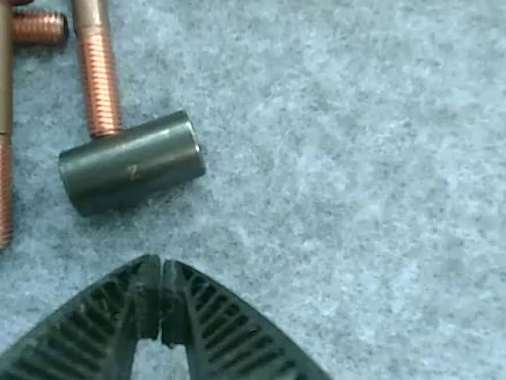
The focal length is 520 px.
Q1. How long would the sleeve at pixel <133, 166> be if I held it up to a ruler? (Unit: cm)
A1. Probably 3.5 cm.

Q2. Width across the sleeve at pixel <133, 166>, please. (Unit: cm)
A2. About 1.7 cm.

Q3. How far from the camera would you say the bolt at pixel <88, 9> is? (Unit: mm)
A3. About 142 mm.

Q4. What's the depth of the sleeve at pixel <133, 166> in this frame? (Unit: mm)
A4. It's about 129 mm away.

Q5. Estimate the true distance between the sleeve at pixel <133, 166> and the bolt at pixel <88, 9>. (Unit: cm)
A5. It comes to 4.7 cm.

